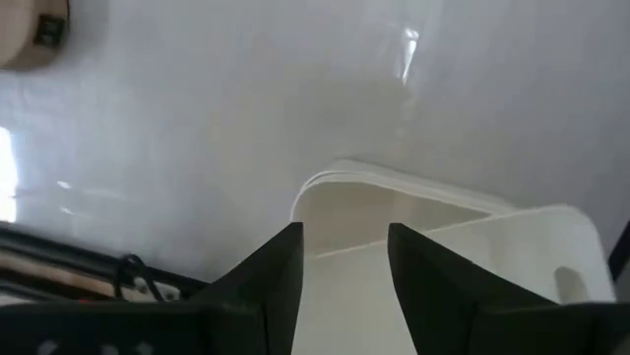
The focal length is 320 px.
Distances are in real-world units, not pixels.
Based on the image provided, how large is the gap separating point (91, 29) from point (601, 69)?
0.460 m

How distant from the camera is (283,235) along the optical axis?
9.4 cm

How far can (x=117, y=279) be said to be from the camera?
1.175 feet

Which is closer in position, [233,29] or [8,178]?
[233,29]

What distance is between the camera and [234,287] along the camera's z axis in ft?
0.206

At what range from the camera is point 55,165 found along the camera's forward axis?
0.346m

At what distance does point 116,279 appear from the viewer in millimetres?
358

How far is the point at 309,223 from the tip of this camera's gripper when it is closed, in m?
0.218

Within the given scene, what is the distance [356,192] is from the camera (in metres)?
0.313

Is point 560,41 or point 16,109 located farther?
point 16,109

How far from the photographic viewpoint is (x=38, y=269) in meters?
0.373

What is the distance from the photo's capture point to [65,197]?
35.7cm

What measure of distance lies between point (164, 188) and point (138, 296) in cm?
12.7

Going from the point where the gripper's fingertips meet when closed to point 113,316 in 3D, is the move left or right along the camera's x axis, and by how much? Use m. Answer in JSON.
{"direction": "left", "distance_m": 0.033}

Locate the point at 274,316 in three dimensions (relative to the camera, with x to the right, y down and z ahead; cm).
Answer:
(-0.9, 2.7, 6.4)

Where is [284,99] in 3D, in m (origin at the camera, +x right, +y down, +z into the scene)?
(-0.031, -0.077, 0.301)

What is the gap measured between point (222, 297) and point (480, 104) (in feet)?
0.960

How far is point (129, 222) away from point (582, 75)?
467 millimetres

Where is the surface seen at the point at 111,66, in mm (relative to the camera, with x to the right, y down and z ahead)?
(-202, -112, 309)

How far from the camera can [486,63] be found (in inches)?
10.80

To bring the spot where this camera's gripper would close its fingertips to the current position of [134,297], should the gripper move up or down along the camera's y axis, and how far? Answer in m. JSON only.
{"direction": "down", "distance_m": 0.112}

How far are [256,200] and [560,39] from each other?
309mm

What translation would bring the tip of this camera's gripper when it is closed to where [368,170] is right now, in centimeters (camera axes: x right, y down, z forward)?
(3.9, -2.9, 19.8)

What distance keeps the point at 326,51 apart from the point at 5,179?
1.266 ft
